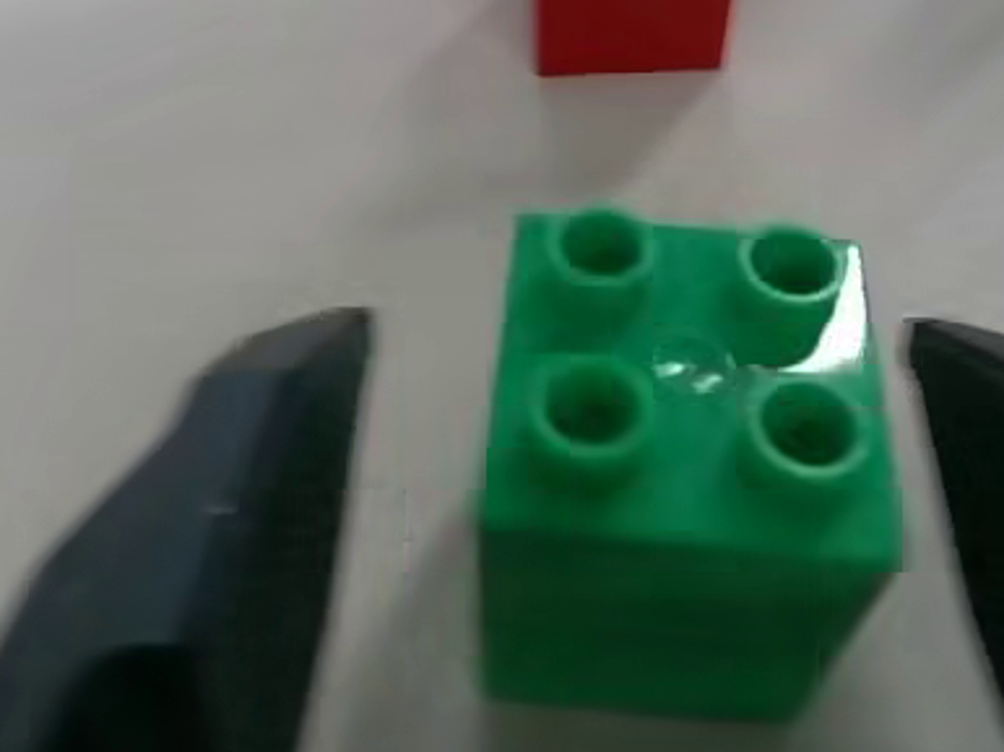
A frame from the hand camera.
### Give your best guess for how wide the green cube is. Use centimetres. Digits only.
3.2

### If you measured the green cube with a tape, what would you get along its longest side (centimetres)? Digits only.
4.7

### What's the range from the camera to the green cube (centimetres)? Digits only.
8.2

